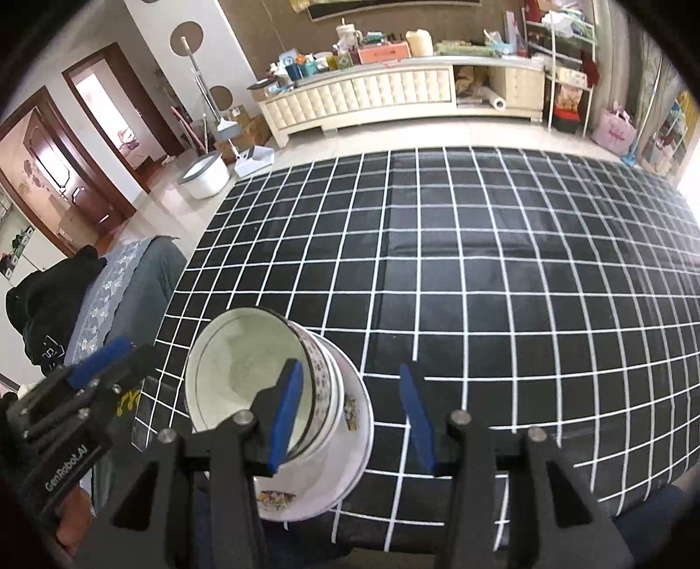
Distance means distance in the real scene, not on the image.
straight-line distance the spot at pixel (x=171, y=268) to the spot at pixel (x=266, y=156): 118.6 cm
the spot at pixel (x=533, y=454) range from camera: 5.5 cm
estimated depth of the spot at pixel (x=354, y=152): 127.5 cm
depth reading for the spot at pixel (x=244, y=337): 17.0 cm
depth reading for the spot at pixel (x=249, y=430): 7.1 cm
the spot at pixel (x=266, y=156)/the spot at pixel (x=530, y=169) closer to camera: the spot at pixel (x=530, y=169)
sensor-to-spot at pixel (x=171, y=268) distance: 61.7 cm
